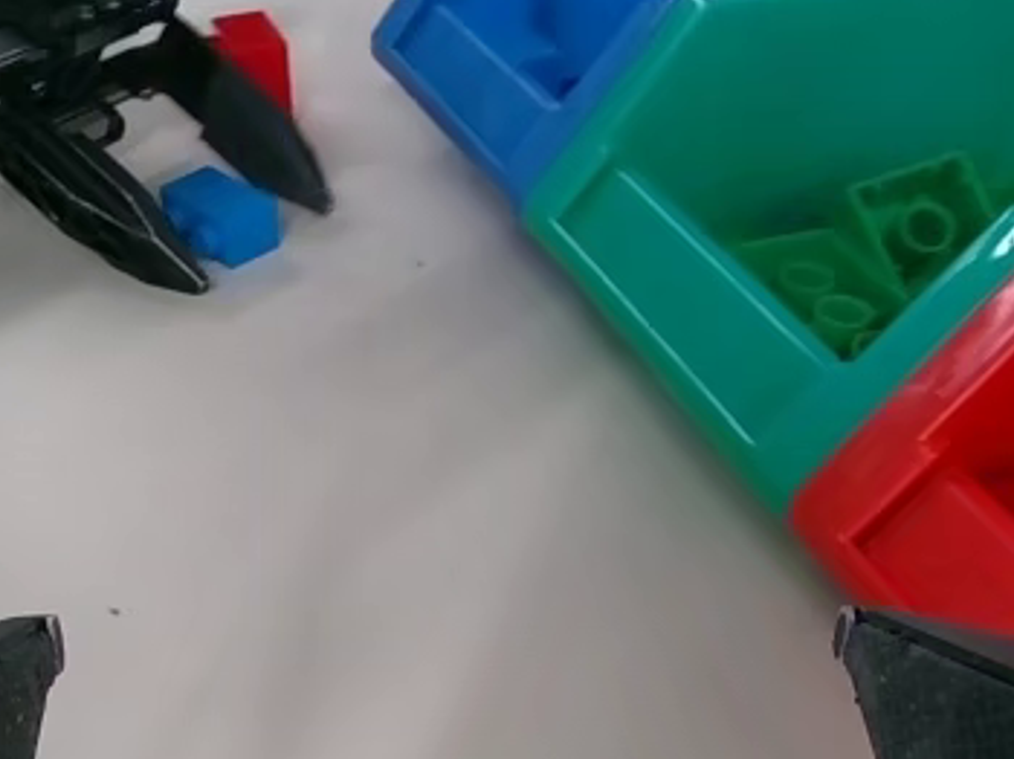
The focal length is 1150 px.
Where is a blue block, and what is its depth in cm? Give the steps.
Location: (221, 212)
Edges: (162, 189), (276, 246)
Size in the image = √((276 − 162)² + (246 − 189)²) = 127 px
Physical size ≈ 3.6 cm
Distance from the camera = focal length × physical size ÷ size in the image = 1150 × 3.6 ÷ 127 = 32.6 cm
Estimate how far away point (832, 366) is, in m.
0.23
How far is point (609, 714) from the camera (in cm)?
22.0
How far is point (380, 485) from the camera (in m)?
0.27
